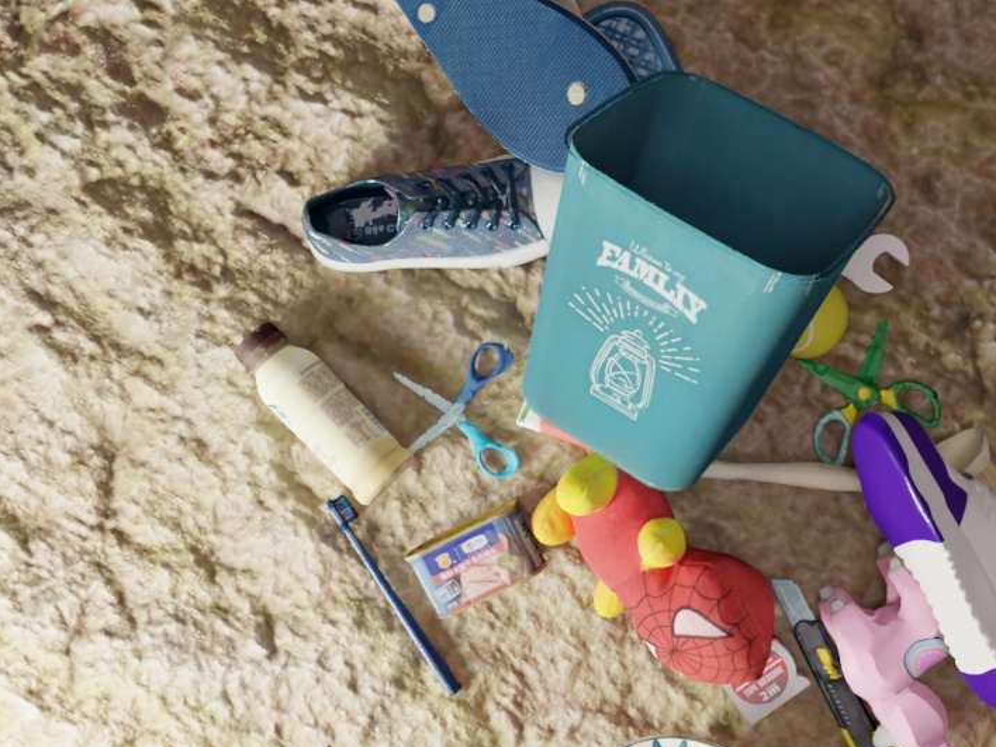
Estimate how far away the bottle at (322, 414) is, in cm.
103.2
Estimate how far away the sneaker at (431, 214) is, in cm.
100.2
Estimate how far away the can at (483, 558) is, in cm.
103.6
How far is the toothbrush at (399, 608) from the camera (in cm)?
106.0
